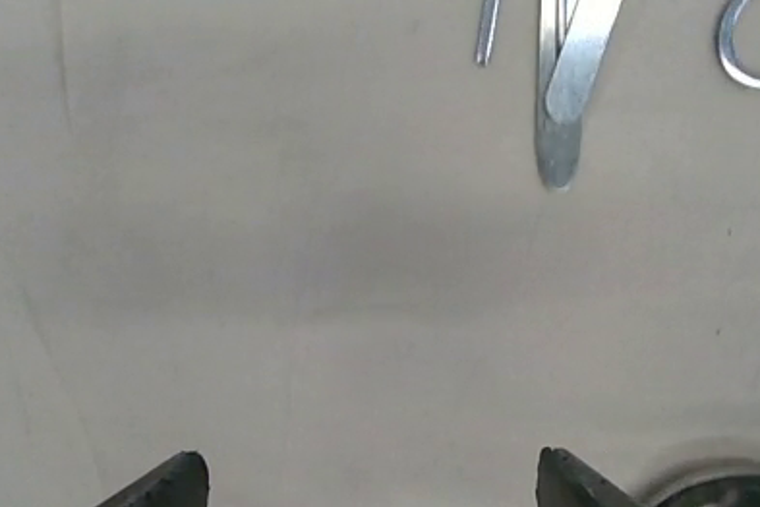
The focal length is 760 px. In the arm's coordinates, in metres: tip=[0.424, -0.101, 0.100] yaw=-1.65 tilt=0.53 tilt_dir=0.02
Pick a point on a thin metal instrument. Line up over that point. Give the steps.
Thin metal instrument: at (577, 95)
Where the gripper would land: (400, 330)
Error right in the image ≈ 0.048 m
Error up in the image ≈ 0.068 m
Image right, in the arm's axes = (cos(yaw), sin(yaw)) = (cos(-1.65), sin(-1.65)) = (-0.079, -0.997)
Image up, in the arm's axes = (-sin(yaw), cos(yaw)) = (0.997, -0.079)
Move = error right × image right + error up × image up = 0.048 × (-0.079, -0.997) + 0.068 × (0.997, -0.079) = (0.064, -0.053) m
Target = tip + move = (0.424, -0.101) + (0.064, -0.053) = (0.488, -0.154) m
Length of the move = √(0.064² + (-0.053)²) = 0.083 m
Lined up before the move (within 0.02 m)? 0.083 ≥ 0.02, so no
